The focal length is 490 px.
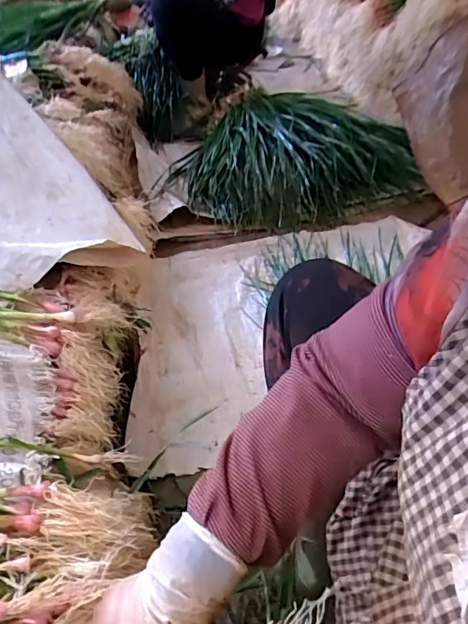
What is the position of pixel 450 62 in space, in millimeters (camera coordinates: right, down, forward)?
(486, -561, 1094)

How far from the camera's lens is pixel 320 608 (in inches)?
11.35

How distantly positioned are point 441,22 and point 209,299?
0.84 m

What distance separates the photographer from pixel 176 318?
1001 millimetres

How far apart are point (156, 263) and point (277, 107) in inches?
19.64

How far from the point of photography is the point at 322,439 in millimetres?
335

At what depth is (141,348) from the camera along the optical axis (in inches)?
33.87

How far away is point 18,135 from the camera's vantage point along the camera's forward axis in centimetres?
79.6

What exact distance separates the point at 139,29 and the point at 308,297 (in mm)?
1554

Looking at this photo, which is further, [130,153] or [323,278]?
[130,153]

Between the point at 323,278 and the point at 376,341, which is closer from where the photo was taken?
the point at 376,341

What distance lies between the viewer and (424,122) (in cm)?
113.5

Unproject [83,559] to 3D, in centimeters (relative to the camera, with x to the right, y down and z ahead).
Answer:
(-13.1, 21.6, 42.3)

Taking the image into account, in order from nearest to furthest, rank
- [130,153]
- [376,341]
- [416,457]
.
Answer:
[416,457] < [376,341] < [130,153]

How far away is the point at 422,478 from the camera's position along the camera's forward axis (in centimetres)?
25.3

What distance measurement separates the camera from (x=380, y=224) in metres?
1.12

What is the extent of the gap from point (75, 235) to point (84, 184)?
0.12 meters

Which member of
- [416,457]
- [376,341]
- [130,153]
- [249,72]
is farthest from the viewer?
[249,72]

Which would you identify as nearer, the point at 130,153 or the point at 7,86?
the point at 7,86

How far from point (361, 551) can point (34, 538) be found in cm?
28.9

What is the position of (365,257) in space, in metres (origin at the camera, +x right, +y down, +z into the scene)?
(0.279, -0.116, 1.037)

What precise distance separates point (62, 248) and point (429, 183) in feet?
2.81

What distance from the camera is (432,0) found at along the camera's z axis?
3.741ft
